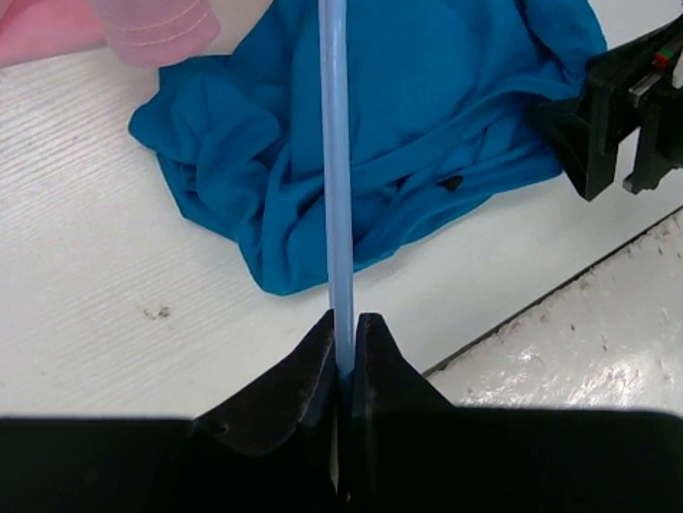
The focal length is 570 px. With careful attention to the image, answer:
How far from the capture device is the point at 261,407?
84 millimetres

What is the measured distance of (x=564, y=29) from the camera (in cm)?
36.7

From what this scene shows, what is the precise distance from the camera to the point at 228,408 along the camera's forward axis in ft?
0.278

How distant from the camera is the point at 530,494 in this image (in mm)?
30

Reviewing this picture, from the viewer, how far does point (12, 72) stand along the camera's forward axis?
14.81 inches

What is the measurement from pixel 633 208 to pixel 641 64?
0.248m

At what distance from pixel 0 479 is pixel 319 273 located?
0.321 meters

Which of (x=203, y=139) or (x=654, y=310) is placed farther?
(x=654, y=310)

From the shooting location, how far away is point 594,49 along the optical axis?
372 millimetres

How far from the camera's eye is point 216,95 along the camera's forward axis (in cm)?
34.2

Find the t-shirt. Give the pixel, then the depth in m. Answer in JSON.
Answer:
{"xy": [407, 77], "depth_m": 0.375}

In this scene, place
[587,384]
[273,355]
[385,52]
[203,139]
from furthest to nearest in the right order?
[587,384] > [273,355] > [385,52] > [203,139]

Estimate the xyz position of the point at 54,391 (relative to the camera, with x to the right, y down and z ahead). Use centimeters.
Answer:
(-19.2, 9.0, 38.4)

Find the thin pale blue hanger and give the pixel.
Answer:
(336,120)

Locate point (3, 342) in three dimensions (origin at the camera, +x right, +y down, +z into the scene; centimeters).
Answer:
(-22.1, 5.6, 37.7)

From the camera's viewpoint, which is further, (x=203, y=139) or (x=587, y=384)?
(x=587, y=384)

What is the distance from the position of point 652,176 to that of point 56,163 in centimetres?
37.1

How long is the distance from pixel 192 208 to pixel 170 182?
0.022m

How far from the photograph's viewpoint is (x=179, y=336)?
400 mm
